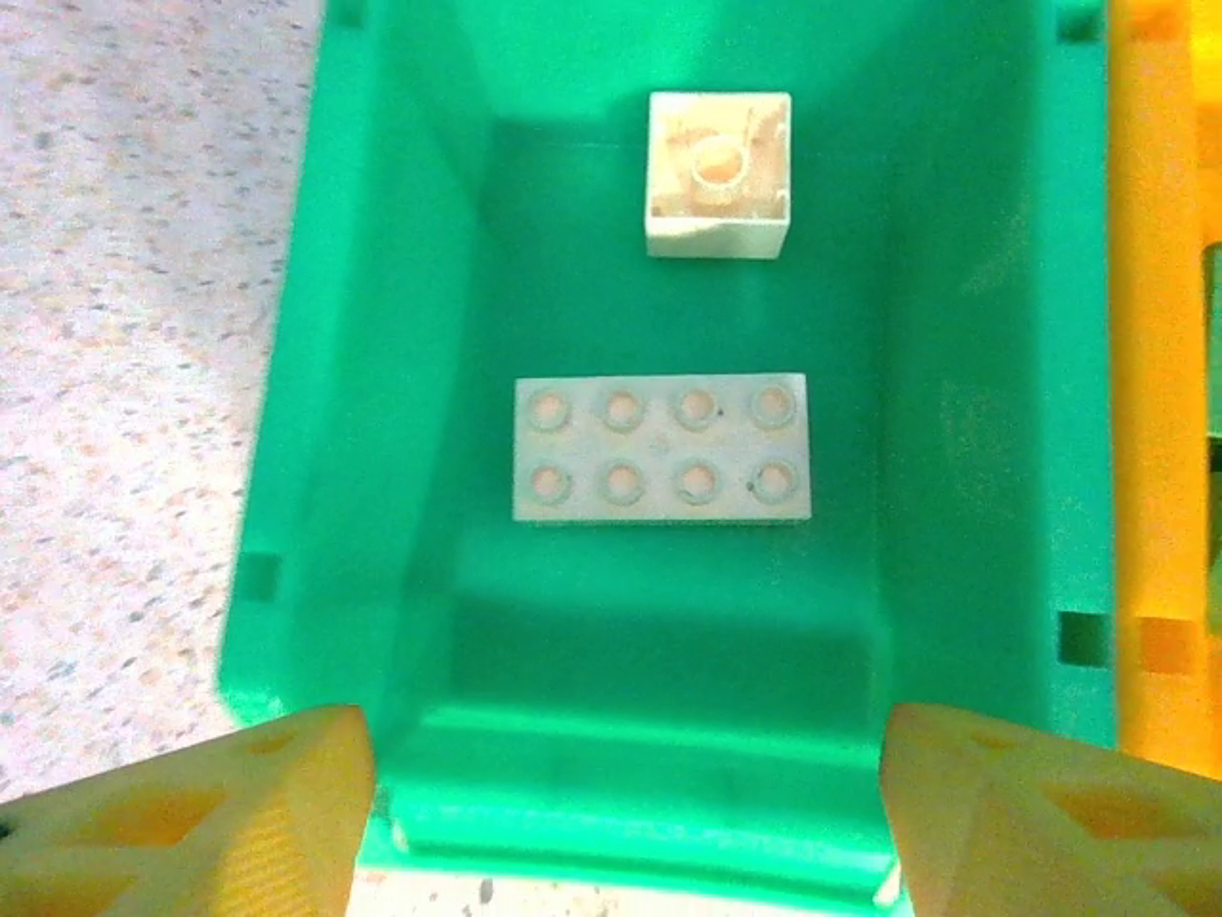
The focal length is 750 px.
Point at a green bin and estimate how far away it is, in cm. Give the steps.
Position in the image: (319, 383)
Edge pixels: (256, 452), (1110, 452)
Span in pixels = 1110 - 256 = 854 px
Real span ≈ 11.9 cm
Depth = focal length * real span / span in pixels = 750 * 11.9 / 854 = 10.5 cm
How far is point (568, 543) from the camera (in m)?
0.179
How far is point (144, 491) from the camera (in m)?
0.191
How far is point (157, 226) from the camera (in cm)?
20.2
